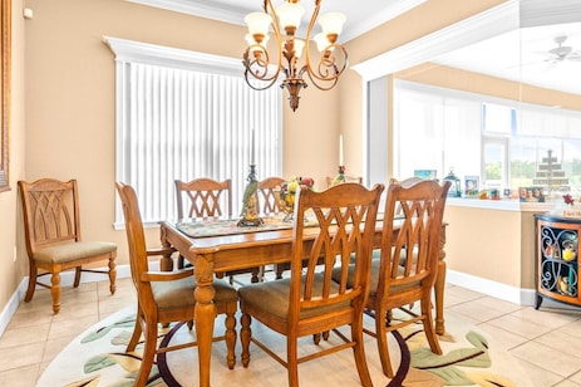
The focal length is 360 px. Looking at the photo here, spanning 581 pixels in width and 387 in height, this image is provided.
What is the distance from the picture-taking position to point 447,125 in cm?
443

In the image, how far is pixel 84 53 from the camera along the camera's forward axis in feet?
11.7

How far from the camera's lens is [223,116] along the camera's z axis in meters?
4.34

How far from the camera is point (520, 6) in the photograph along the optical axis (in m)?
3.10

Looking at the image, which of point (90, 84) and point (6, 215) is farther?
point (90, 84)

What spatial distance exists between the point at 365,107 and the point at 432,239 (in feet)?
9.72

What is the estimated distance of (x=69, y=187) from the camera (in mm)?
3440

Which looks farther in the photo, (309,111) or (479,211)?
(309,111)

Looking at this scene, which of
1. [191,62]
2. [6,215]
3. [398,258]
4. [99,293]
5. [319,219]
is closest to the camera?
[319,219]

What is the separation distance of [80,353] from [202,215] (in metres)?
1.47

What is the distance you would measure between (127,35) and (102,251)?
2.27 meters

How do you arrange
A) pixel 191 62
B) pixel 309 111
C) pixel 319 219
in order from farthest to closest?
pixel 309 111, pixel 191 62, pixel 319 219

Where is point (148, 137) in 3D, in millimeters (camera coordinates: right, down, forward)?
(-1560, -616, 3900)

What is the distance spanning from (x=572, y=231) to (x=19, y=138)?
15.2 feet

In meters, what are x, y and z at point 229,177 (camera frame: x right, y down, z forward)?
(-0.75, -0.19, 4.35)

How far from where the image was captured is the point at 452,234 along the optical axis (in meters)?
3.87

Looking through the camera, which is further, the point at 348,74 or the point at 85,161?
the point at 348,74

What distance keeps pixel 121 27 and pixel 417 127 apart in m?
3.56

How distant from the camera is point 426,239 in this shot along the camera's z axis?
83.4 inches

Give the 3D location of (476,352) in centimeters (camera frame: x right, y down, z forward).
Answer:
(116, 99, 232)

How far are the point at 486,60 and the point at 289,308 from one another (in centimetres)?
344

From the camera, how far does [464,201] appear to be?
12.2 feet

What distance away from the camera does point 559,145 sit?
3.28m
